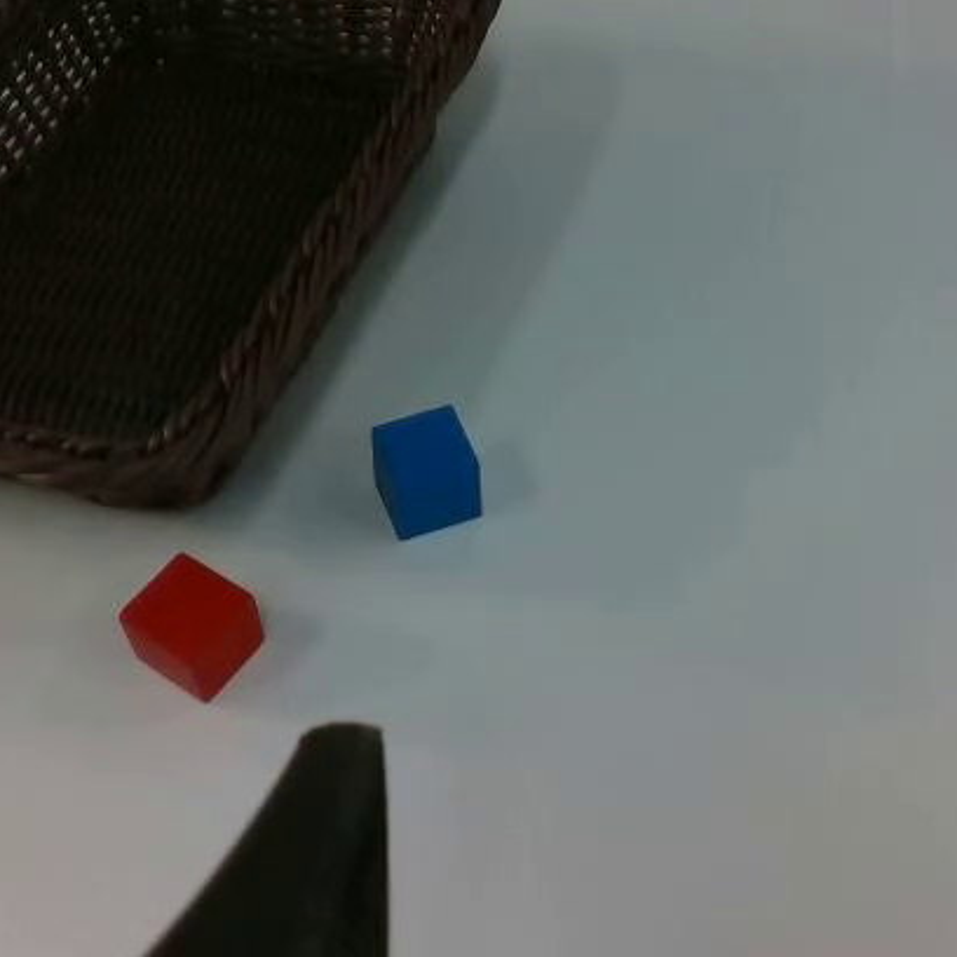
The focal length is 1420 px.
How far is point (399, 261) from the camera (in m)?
0.569
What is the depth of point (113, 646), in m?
0.458
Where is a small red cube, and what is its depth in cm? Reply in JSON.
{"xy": [195, 625], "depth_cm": 43.1}
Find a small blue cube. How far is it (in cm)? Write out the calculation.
Location: (430, 472)
Edges: (410, 417), (444, 529)
Apparent size = √((444 - 410)² + (529 - 417)²) = 117 px
Physical size ≈ 4.0 cm
Depth = focal length · physical size / apparent size = 1420 · 4.0 / 117 = 48.5 cm
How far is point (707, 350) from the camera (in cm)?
53.1
